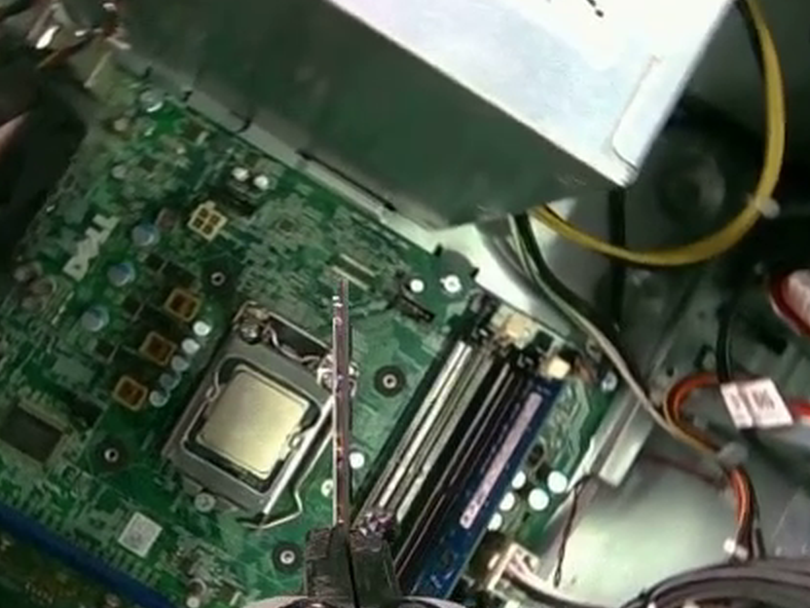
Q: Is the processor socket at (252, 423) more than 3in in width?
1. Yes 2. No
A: 2
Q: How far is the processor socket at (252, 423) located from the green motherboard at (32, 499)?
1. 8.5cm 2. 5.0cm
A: 1
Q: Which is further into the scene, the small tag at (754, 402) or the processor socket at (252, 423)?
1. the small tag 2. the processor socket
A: 2
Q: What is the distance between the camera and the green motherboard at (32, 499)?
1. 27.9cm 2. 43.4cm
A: 1
